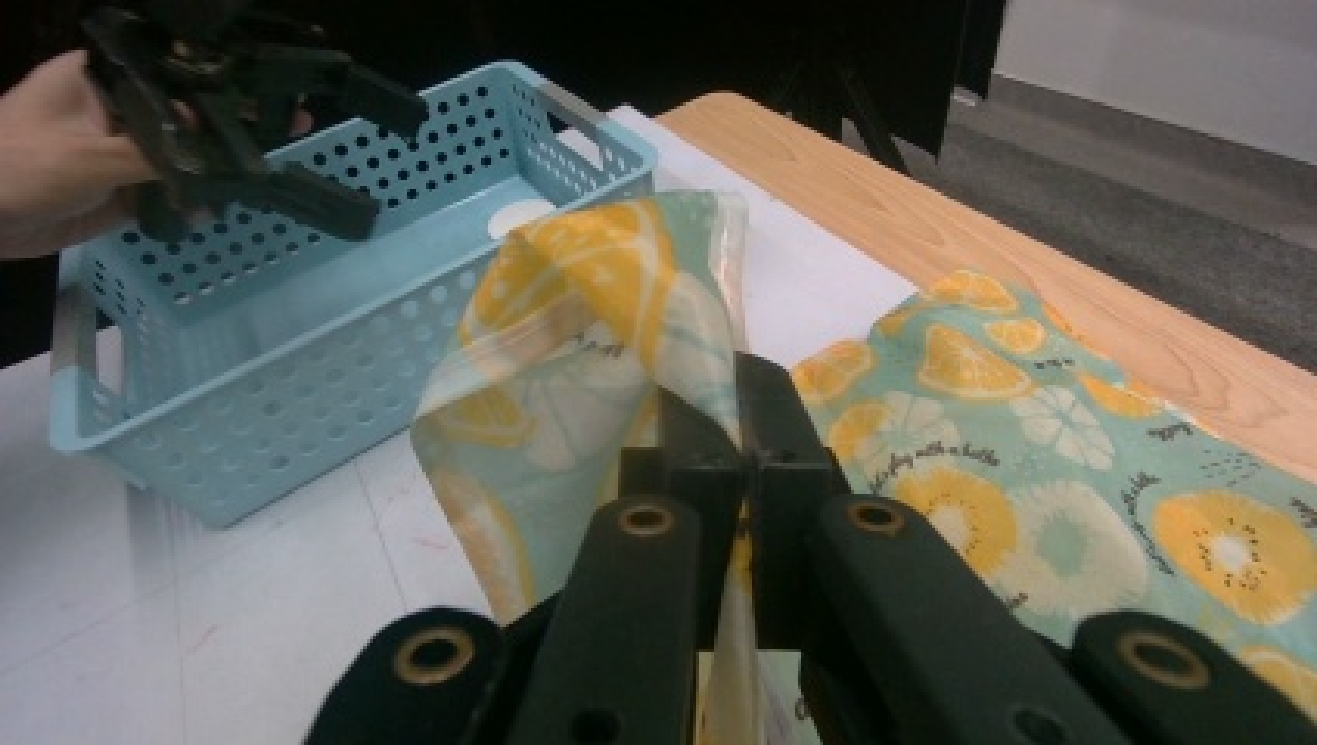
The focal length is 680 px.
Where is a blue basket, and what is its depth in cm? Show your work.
Position in the image: (290, 346)
Endpoints: (51, 434), (650, 148)
Size in pixels = √((650 − 51)² + (434 − 148)²) = 664 px
Real size ≈ 29.1 cm
Distance from the camera = focal length × real size / size in pixels = 680 × 29.1 / 664 = 29.8 cm
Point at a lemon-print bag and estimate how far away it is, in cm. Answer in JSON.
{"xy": [1104, 510], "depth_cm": 23.1}
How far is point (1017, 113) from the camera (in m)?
1.616
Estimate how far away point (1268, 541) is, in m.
0.233
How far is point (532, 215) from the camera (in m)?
0.473
